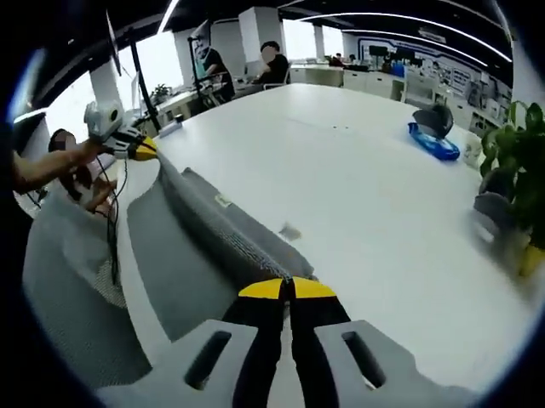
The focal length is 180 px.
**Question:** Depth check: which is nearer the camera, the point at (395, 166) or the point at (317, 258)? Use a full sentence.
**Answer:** Of the point at (395, 166) and the point at (317, 258), the lower depth value goes to the point at (317, 258).

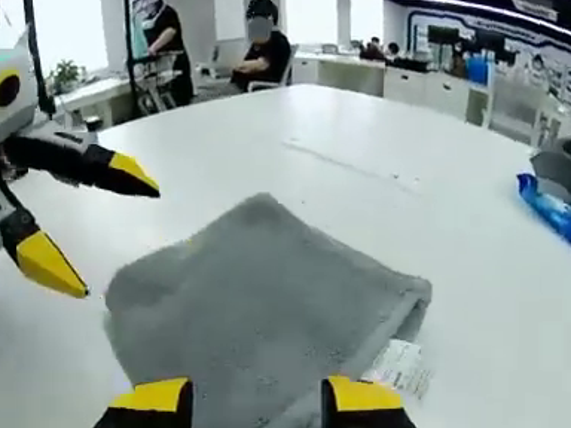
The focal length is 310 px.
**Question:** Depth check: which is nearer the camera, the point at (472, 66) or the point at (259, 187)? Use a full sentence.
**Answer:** Of the point at (472, 66) and the point at (259, 187), the lower depth value goes to the point at (259, 187).

